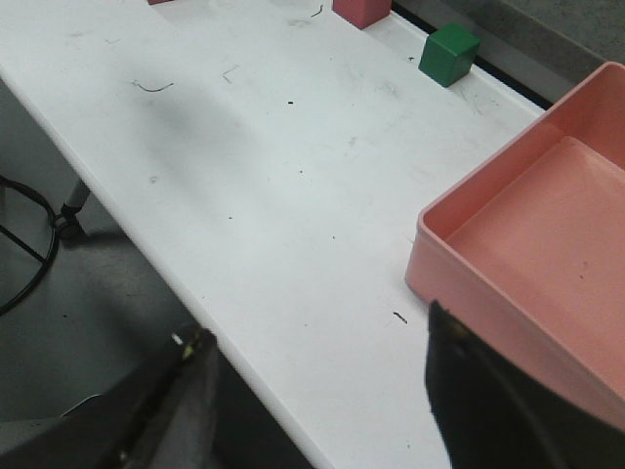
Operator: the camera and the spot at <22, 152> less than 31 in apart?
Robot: No.
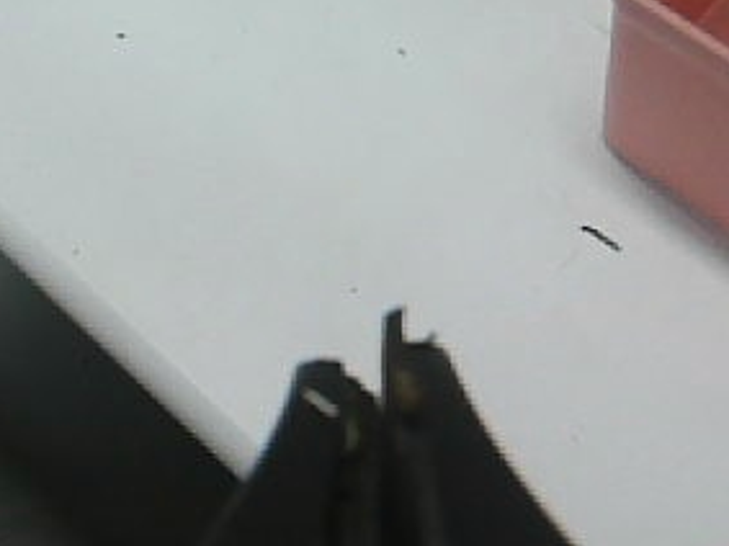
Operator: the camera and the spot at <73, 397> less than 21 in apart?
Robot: No.
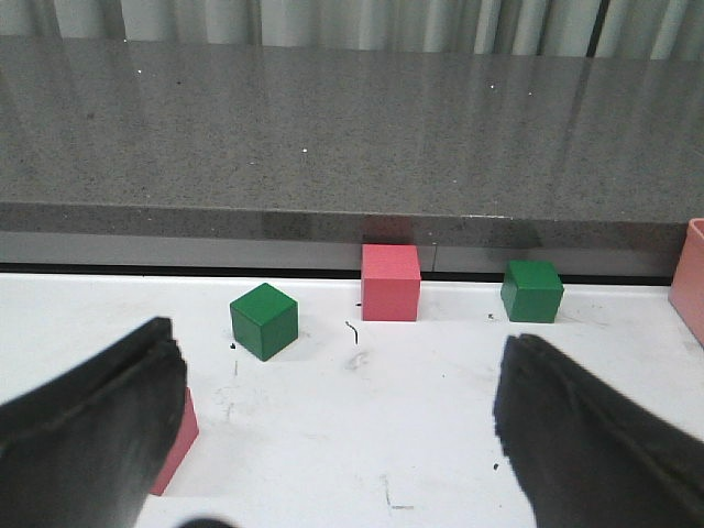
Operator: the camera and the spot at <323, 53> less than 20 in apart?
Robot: No.
